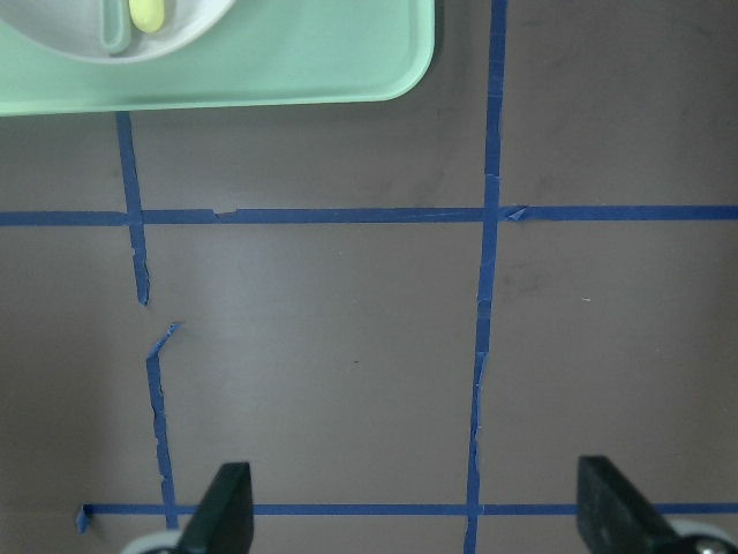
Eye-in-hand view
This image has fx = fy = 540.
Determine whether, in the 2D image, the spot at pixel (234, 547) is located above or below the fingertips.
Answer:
below
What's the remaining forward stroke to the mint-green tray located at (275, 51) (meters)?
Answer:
0.196
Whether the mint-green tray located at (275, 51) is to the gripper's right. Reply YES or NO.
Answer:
NO
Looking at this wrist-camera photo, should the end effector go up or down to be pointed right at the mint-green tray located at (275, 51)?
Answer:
up
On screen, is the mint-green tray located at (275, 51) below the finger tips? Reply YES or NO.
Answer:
NO
